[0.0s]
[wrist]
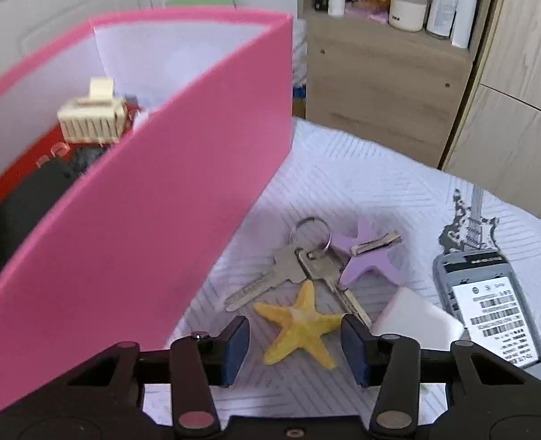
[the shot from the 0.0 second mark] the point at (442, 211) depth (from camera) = 22cm
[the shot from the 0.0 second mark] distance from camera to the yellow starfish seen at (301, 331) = 16cm
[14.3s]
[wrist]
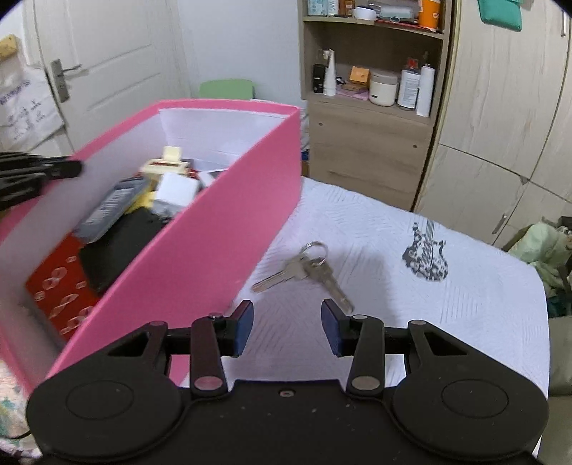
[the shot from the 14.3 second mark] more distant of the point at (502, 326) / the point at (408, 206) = the point at (408, 206)
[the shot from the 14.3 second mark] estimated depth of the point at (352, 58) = 91cm
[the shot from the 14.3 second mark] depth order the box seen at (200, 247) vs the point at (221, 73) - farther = the point at (221, 73)
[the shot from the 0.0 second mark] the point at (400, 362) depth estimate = 8cm
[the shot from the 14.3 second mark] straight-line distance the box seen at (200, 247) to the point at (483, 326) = 25cm
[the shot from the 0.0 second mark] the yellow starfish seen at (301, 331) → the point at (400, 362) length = 9cm
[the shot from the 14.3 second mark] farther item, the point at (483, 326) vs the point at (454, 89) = the point at (454, 89)
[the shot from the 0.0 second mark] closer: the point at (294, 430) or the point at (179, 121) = the point at (294, 430)
